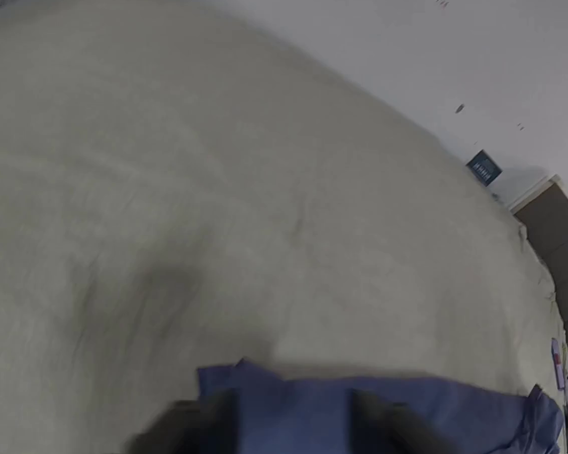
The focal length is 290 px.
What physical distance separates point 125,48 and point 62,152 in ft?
0.891

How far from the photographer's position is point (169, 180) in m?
0.256

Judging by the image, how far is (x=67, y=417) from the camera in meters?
0.111

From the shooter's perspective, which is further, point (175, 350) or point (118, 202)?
point (118, 202)

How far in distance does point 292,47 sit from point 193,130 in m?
0.722

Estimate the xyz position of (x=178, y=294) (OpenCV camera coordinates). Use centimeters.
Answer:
(-7.8, 4.8, 19.7)

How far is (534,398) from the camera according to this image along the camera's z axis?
0.902ft

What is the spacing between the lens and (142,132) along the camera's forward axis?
10.85 inches

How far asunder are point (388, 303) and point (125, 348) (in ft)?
0.873

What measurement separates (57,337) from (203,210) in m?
0.161

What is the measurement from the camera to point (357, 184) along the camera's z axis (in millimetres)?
414

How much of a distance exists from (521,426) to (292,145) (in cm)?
53.9

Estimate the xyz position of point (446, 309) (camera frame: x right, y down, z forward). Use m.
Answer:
(0.235, 0.113, 0.354)

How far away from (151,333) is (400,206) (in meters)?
0.408

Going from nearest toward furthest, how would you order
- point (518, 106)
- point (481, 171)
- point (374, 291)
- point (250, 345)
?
point (250, 345) → point (374, 291) → point (518, 106) → point (481, 171)

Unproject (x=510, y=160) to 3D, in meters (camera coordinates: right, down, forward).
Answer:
(1.035, -0.351, 1.028)

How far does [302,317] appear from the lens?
23.5 centimetres

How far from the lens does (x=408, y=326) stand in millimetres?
295

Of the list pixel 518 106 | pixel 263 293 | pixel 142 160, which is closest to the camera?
pixel 263 293

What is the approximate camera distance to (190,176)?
27.0cm

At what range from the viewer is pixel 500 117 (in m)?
0.919

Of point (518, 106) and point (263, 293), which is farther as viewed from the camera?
point (518, 106)
